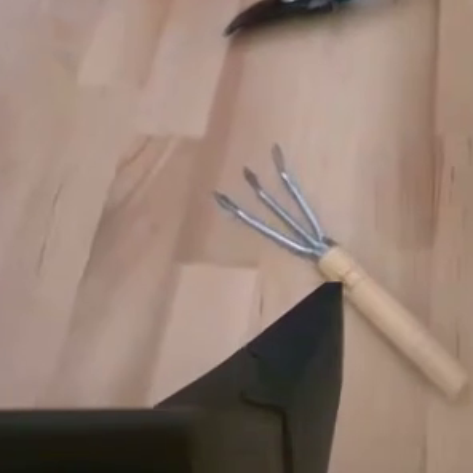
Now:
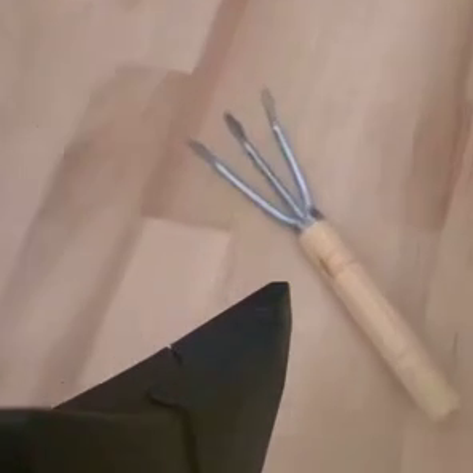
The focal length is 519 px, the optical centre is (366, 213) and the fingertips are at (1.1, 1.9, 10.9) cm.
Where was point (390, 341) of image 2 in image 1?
[405, 335]
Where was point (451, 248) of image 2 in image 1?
[443, 257]
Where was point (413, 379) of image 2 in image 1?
[428, 364]
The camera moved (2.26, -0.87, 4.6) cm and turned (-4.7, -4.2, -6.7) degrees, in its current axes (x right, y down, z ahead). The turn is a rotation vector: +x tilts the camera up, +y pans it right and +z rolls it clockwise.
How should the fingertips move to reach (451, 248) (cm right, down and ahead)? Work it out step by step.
Match in image 1: (443, 257)
Lens distortion: small
Corrected for the turn = (443, 257) rotated by (4.7, 4.2, 6.7) degrees = (479, 226)
Parallax in x = 479 - 451 = 28 px
Pixels from centre = 479 - 366 = 113 px
Depth = (focal length × move right - pixels from centre × move ahead) / parallax = (519 × 2.26 - 113 × 4.6) / 28 = (1172.94 - 519.8) / 28 = 653.14 / 28 = 23.3 cm
Right of the camera = (x - centre x) × depth / focal length = (451 - 366) × 23.3 / 519 = 3.8 cm
Down from the camera = (y - centre y) × depth / focal length = (248 - 213) × 23.3 / 519 = 1.6 cm
From the fingertips = (right, down, depth) - fingertips = (3.8, 1.6, 23.3) - (1.1, 1.9, 10.9) = (2.7, -0.3, 12.4) cm
Between the fingers? no
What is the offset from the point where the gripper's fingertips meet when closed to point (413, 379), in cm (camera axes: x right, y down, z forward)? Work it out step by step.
Match in image 1: (428, 364)
Lens distortion: small
Corrected for the turn = (428, 364) rotated by (4.7, 4.2, 6.7) degrees = (450, 328)
Parallax in y = 328 - 379 = -51 px
Pixels from centre = 328 - 213 = 115 px
Depth = (focal length × move down - pixels from centre × move ahead) / parallax = (519 × (-0.87) - 115 × 4.6) / (-51) = (-451.53 - 529) / (-51) = -980.53 / (-51) = 19.2 cm
Right of the camera = (x - centre x) × depth / focal length = (413 - 366) × 19.2 / 519 = 1.7 cm
Down from the camera = (y - centre y) × depth / focal length = (379 - 213) × 19.2 / 519 = 6.1 cm
From the fingertips = (right, down, depth) - fingertips = (1.7, 6.1, 19.2) - (1.1, 1.9, 10.9) = (0.6, 4.2, 8.3) cm
Between the fingers? no
